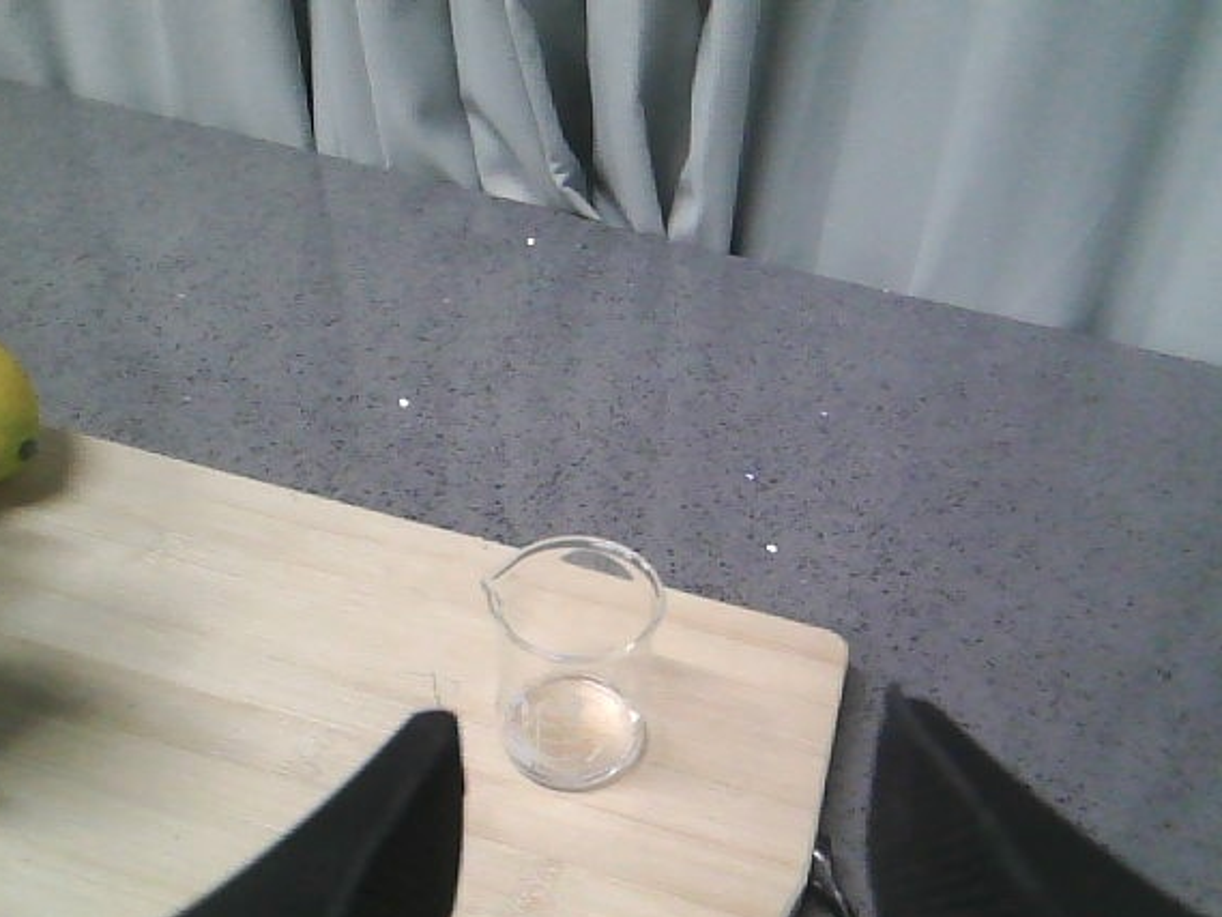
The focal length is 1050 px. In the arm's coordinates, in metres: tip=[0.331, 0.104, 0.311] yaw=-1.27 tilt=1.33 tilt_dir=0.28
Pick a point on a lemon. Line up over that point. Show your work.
Lemon: pixel (13, 406)
Going straight down, the gripper lands: below the picture
Offset right in the picture: about -0.220 m
Offset up in the picture: about 0.242 m
Picture right, in the arm's axes = (cos(yaw), sin(yaw)) = (cos(-1.27), sin(-1.27)) = (0.296, -0.955)
Picture up, in the arm's axes = (-sin(yaw), cos(yaw)) = (0.955, 0.296)
Move = offset right * picture right + offset up * picture up = -0.220 * (0.296, -0.955) + 0.242 * (0.955, 0.296) = (0.166, 0.282) m
Target = tip + move = (0.331, 0.104) + (0.166, 0.282) = (0.497, 0.386) m
Distance to move = sqrt(0.166^2 + 0.282^2) = 0.327 m
Lined up before moving (within 0.02 m)? 0.327 >= 0.02, so no
